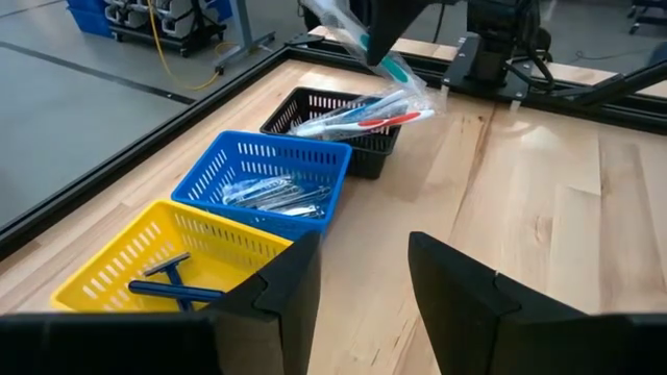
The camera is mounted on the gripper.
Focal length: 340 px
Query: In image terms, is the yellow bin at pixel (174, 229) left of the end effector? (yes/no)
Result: Yes
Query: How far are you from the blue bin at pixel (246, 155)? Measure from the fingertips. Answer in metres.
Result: Roughly 0.316m
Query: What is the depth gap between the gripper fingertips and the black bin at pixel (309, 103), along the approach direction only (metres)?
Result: Roughly 0.384m
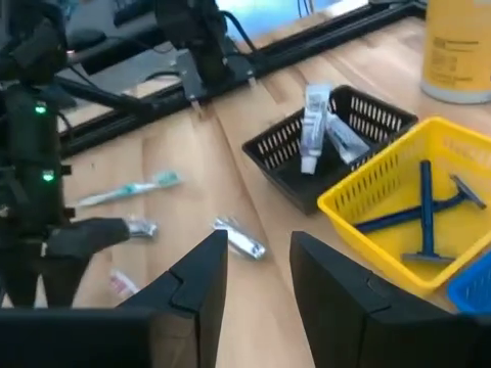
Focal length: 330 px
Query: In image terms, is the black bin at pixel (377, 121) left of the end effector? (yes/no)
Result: No
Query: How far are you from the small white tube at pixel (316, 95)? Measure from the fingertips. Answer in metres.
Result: Roughly 0.304m
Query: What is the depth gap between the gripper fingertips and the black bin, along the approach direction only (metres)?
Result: Roughly 0.286m
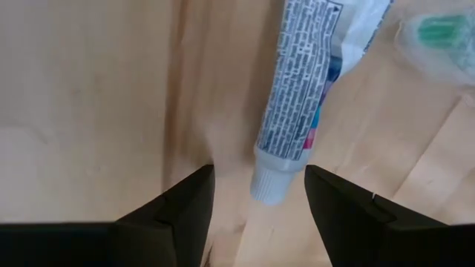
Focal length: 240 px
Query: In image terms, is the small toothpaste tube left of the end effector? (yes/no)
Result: No
